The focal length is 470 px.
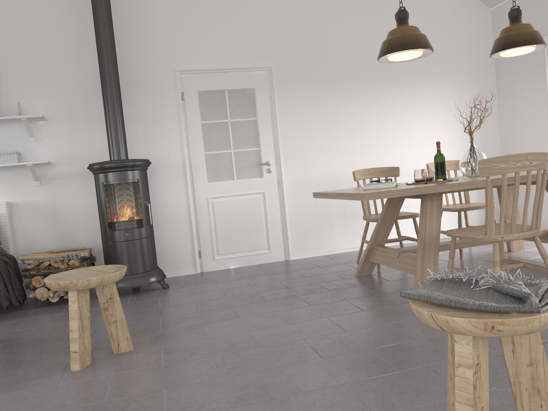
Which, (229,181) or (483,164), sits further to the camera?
(229,181)

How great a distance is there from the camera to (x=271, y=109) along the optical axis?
198 inches

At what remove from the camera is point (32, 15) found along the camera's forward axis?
4.43m

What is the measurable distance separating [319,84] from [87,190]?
2633 millimetres

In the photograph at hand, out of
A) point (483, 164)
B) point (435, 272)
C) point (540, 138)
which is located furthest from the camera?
point (540, 138)

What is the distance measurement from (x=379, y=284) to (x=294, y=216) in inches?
64.6

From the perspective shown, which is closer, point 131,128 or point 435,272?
point 435,272

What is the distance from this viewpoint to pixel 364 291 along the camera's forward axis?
3508mm

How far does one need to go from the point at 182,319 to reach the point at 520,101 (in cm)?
444

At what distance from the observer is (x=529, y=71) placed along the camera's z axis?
5181 millimetres

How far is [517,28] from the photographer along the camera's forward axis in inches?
145

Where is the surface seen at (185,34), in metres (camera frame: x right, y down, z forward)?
(-0.89, -1.72, 4.77)

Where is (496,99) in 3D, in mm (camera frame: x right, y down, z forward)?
(2664, -1273, 5685)

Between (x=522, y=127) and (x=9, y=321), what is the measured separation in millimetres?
5429

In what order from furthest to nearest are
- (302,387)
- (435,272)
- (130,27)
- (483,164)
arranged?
(130,27) → (435,272) → (483,164) → (302,387)

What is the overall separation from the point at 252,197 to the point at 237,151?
0.51 meters

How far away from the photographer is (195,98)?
483cm

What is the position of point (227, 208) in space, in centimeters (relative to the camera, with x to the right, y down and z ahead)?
(-48, 3, 494)

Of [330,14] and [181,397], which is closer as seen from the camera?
[181,397]

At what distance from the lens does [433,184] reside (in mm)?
3256

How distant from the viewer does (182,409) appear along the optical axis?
193 centimetres

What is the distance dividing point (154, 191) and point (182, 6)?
6.18ft

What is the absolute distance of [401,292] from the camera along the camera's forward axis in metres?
1.53
